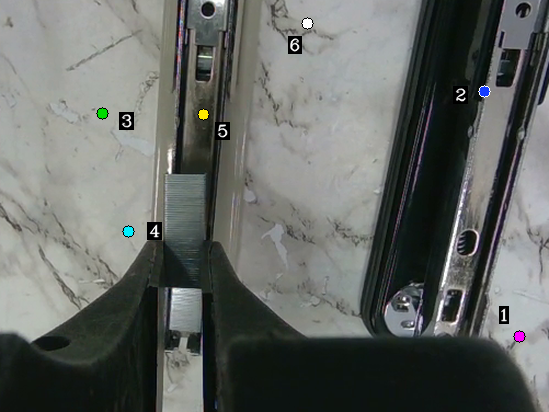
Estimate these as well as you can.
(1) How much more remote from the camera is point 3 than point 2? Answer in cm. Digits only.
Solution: 2.6
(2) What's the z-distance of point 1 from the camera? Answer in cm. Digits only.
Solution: 21.4
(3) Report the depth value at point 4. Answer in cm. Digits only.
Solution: 19.3
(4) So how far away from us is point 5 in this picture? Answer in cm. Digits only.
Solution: 14.9
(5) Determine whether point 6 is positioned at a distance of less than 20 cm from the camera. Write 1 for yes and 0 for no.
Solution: 1
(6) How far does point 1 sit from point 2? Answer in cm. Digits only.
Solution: 11.7
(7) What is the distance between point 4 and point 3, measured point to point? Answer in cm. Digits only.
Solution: 5.0
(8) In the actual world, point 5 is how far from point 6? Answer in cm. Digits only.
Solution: 5.0
